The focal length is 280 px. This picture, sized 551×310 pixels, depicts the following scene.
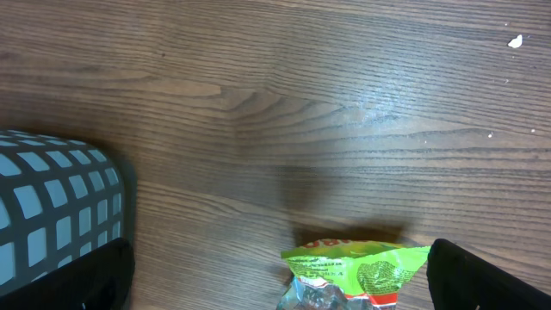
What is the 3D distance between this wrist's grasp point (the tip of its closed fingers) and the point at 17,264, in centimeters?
18.3

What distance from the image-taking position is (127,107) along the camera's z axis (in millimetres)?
321

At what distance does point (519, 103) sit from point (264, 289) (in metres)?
0.333

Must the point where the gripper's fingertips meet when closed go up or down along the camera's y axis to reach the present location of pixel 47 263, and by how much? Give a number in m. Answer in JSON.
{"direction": "down", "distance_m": 0.043}

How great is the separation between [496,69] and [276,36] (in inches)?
8.54

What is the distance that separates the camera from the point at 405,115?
28.4cm

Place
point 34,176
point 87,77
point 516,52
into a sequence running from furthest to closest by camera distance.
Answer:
point 87,77
point 516,52
point 34,176

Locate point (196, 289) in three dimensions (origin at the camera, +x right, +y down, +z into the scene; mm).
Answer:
(-99, 166, 344)

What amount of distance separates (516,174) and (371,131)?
5.92 inches

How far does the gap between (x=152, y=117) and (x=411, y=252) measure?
0.301 m

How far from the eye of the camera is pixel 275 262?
0.325 meters

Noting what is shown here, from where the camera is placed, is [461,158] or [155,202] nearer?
[461,158]

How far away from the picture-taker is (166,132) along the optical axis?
31.9cm

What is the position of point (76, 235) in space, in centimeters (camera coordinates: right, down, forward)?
(-16.2, 6.5, 22.4)

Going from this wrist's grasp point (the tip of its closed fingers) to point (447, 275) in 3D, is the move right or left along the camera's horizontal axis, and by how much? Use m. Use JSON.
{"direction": "right", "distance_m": 0.050}

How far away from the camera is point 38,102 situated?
1.097 ft

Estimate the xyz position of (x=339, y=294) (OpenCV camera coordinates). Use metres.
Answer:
(0.065, 0.145, 0.290)

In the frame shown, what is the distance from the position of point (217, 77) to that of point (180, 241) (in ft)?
0.652

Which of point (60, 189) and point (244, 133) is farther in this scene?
point (244, 133)

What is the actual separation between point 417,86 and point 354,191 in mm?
125

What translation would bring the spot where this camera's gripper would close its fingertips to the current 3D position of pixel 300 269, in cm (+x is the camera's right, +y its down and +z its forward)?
(2.4, 7.5, 17.1)

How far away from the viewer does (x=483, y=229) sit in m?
0.290

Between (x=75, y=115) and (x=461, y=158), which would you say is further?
(x=75, y=115)

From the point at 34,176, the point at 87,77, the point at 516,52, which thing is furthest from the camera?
the point at 87,77

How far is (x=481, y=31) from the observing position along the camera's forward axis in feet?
0.867

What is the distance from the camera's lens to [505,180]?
0.919 ft

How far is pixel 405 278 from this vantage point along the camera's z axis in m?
0.260
